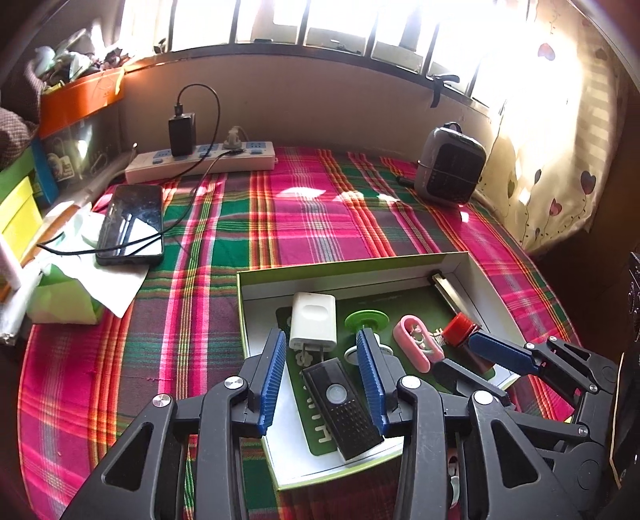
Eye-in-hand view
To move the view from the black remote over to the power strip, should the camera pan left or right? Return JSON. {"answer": "left"}
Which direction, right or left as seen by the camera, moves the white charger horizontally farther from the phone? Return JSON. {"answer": "right"}
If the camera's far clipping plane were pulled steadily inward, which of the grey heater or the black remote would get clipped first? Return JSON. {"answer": "the grey heater"}
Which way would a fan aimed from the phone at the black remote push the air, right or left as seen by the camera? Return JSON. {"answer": "right"}
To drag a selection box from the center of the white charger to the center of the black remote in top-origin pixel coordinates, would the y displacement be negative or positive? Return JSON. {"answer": "positive"}
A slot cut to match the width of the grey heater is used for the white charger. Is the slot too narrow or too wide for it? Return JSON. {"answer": "too wide"}
